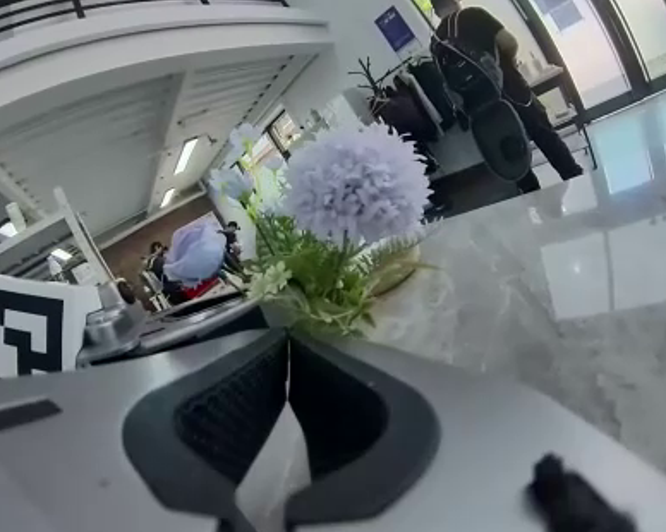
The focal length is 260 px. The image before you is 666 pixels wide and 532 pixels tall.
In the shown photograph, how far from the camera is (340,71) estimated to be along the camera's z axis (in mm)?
2784

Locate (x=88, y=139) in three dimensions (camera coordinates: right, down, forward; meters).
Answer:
(-2.614, -1.217, 1.796)

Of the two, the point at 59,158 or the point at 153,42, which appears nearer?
the point at 153,42

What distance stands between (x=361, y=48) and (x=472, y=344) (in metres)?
3.45

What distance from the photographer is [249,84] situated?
3.00m

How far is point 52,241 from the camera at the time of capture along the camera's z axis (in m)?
1.21

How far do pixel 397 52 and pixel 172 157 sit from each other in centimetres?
356.7

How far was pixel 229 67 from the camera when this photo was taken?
2.30 m

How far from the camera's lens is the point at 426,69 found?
2139mm

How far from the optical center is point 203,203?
496.4 cm

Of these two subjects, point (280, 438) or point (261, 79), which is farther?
point (261, 79)

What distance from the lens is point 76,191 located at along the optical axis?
2.50 m

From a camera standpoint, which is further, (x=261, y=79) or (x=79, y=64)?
(x=261, y=79)

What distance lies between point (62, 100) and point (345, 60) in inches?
122.76

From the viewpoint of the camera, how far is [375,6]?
6.679 ft

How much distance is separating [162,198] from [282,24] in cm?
387.8

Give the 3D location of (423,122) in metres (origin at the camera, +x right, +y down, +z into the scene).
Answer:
(0.909, -1.315, 2.197)

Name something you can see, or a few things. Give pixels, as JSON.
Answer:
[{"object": "greenery", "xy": [328, 272]}, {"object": "pale purple pompom", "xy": [357, 186]}]
